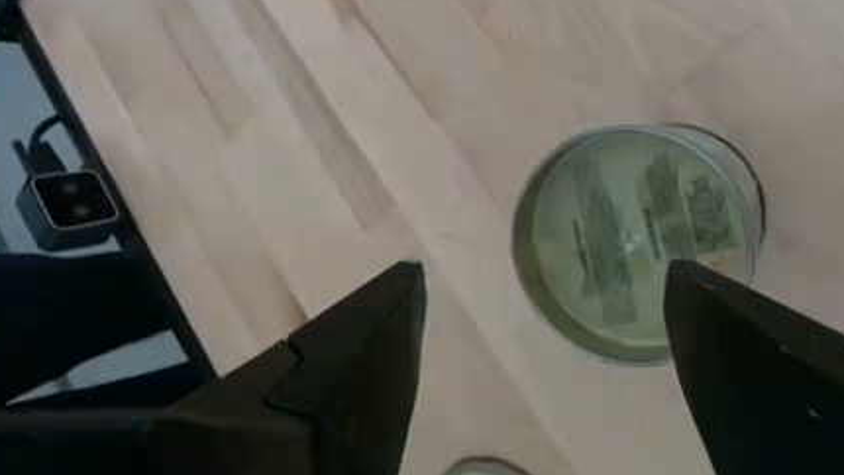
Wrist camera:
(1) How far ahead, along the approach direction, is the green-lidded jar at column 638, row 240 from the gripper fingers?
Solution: roughly 9.6cm
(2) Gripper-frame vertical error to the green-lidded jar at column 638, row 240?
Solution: down by 3.8cm
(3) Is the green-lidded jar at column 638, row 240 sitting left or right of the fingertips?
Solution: right
